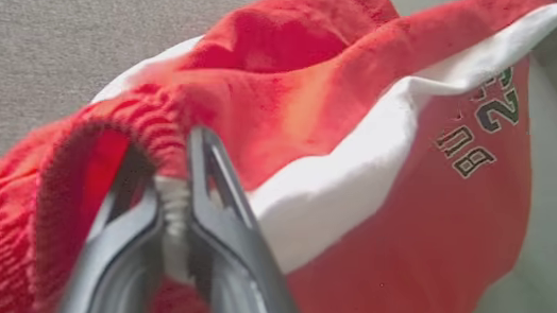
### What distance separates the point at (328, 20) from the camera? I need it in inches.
9.3 inches

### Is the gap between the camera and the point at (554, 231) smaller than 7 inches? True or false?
false

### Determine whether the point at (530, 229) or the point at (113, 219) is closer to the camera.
the point at (113, 219)

